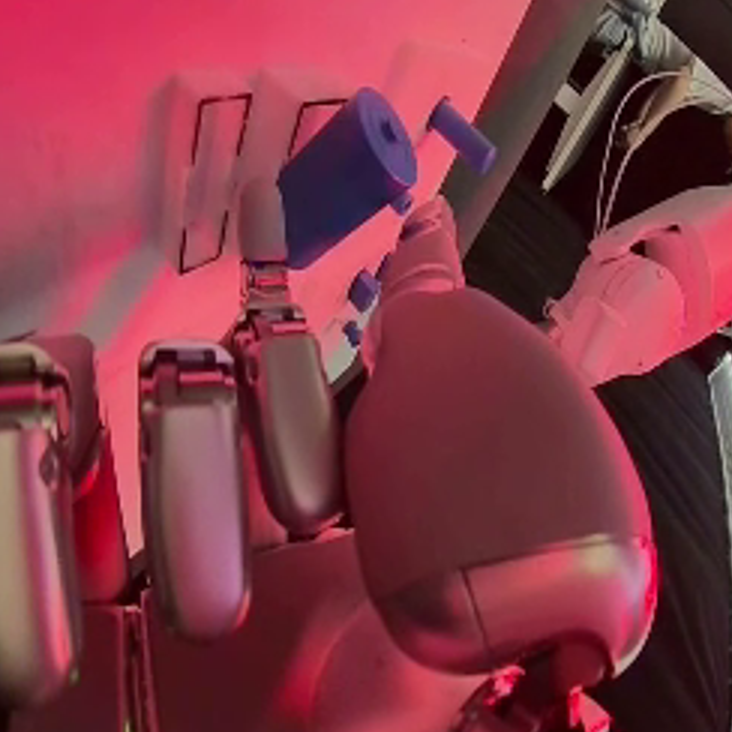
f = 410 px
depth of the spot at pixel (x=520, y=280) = 72.3 inches
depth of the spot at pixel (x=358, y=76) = 6.1 inches
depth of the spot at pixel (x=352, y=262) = 10.8 inches
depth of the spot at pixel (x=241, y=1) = 3.6 inches
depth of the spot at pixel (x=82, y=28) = 2.5 inches
